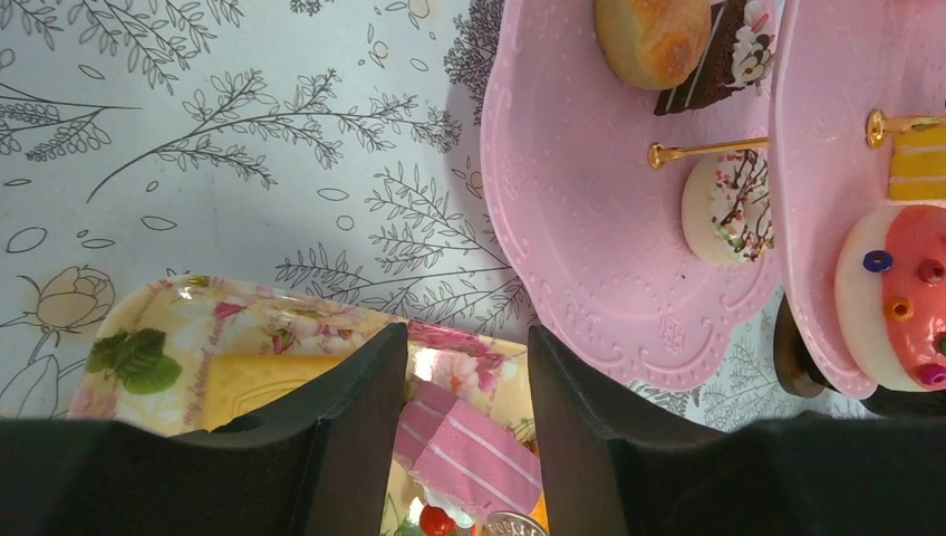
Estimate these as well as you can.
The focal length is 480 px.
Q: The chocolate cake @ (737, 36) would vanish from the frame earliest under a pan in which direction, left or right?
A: left
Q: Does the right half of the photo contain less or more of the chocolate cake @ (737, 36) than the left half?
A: more
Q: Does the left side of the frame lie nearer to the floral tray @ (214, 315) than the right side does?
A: yes
